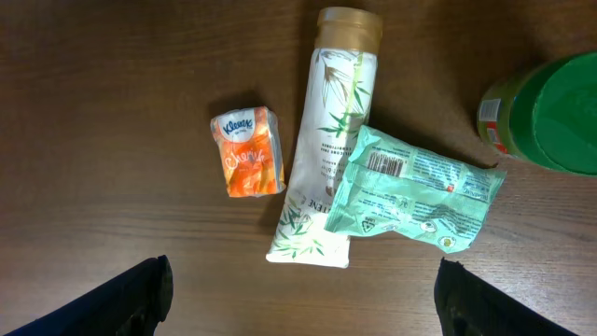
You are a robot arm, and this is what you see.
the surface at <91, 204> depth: 33 centimeters.
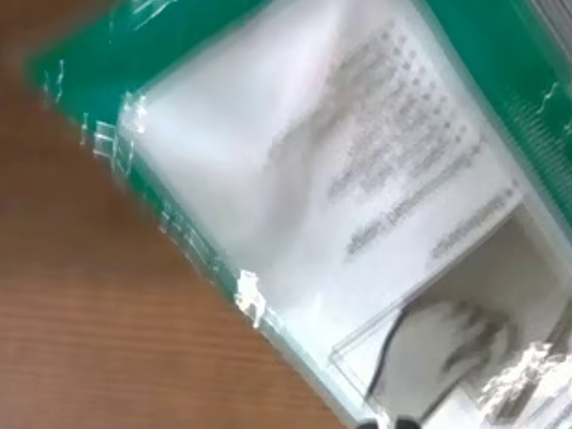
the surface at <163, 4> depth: 13 centimeters.
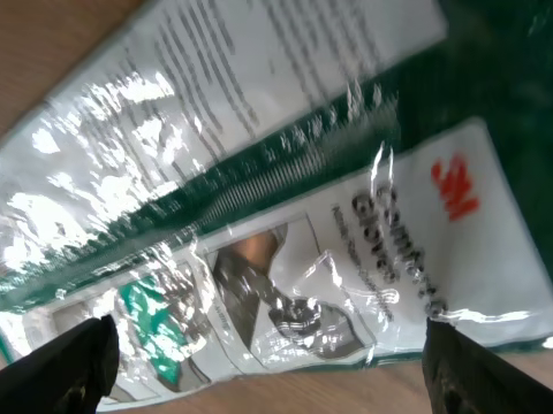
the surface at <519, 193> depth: 10 centimeters.
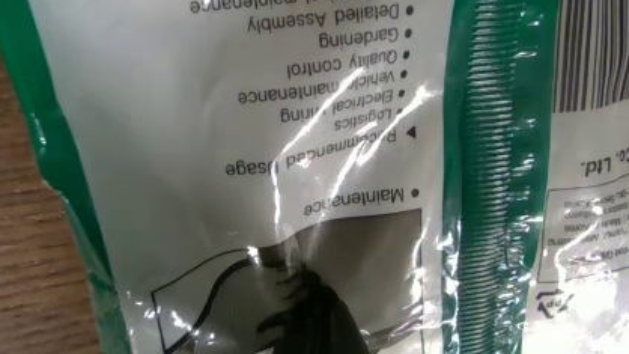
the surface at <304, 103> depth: 8 centimeters.
